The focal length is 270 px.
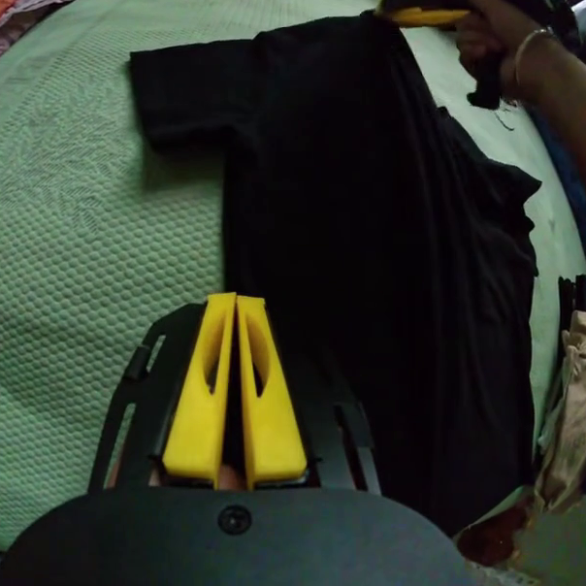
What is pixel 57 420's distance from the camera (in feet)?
0.562

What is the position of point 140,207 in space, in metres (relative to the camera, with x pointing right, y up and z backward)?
(-0.140, 0.084, -0.224)

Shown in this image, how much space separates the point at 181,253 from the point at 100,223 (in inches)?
3.34

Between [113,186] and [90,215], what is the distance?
0.038 m

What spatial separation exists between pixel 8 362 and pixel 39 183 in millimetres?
187

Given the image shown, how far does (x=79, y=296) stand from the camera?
189 millimetres

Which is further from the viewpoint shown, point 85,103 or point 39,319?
point 85,103

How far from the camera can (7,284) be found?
6.34 inches

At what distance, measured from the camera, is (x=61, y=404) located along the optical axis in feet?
0.574

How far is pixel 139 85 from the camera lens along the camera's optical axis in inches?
9.83

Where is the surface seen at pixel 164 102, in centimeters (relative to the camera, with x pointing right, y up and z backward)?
(-13.8, 22.9, -25.4)

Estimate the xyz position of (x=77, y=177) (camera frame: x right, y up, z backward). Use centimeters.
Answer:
(-21.1, 12.5, -20.6)

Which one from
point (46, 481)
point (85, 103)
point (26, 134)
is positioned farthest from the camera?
point (85, 103)

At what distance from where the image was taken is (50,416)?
169 millimetres

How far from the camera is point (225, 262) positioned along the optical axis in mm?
245

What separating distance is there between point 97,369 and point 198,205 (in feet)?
0.593

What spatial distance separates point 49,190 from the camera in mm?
192

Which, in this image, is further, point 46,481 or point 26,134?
point 26,134

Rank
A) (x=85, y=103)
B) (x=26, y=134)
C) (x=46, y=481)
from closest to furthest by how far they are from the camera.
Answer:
(x=46, y=481) < (x=26, y=134) < (x=85, y=103)

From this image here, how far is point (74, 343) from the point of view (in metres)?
0.184

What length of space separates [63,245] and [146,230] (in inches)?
3.19

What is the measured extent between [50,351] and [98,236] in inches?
4.55

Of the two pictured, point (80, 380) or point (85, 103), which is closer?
point (80, 380)
